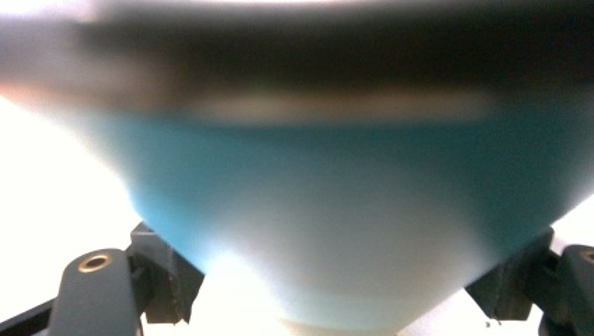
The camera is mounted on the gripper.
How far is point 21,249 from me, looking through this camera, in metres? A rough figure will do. 0.20 m
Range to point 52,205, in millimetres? 218 mm
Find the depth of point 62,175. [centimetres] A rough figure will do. 24 cm
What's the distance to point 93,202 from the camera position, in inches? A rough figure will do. 9 in
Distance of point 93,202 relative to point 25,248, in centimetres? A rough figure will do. 5 cm
